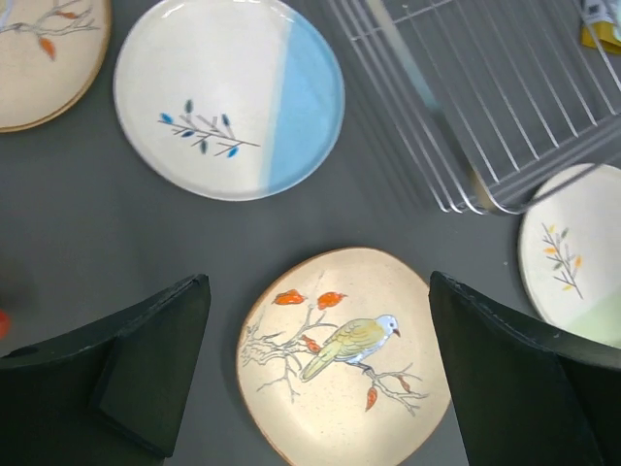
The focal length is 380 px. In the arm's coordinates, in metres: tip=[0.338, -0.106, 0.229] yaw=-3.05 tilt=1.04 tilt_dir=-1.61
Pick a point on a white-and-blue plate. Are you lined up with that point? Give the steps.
White-and-blue plate: at (228, 96)
Going straight down, the gripper lands at: (276, 289)
Gap right in the picture ≈ -0.047 m
Gap up in the picture ≈ 0.179 m
Picture right, in the arm's axes = (cos(yaw), sin(yaw)) = (cos(-3.05), sin(-3.05)) = (-0.996, -0.091)
Picture up, in the arm's axes = (-sin(yaw), cos(yaw)) = (0.091, -0.996)
Move = gap right * picture right + gap up * picture up = -0.047 * (-0.996, -0.091) + 0.179 * (0.091, -0.996) = (0.063, -0.174) m
Target = tip + move = (0.338, -0.106) + (0.063, -0.174) = (0.401, -0.280) m
Length of the move = sqrt(0.063^2 + (-0.174)^2) = 0.185 m
Lined up (within 0.02 m)? 0.185 >= 0.02, so no
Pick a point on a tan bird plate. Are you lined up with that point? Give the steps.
Tan bird plate: at (344, 354)
Going straight down, the gripper lands at: (276, 289)
Gap right in the picture ≈ 0.067 m
Gap up in the picture ≈ -0.060 m
Picture right, in the arm's axes = (cos(yaw), sin(yaw)) = (cos(-3.05), sin(-3.05)) = (-0.996, -0.091)
Picture up, in the arm's axes = (-sin(yaw), cos(yaw)) = (0.091, -0.996)
Move = gap right * picture right + gap up * picture up = 0.067 * (-0.996, -0.091) + (-0.060) * (0.091, -0.996) = (-0.072, 0.054) m
Target = tip + move = (0.338, -0.106) + (-0.072, 0.054) = (0.266, -0.052) m
Length of the move = sqrt((-0.072)^2 + 0.054^2) = 0.090 m
Lined up (within 0.02 m)? 0.090 >= 0.02, so no
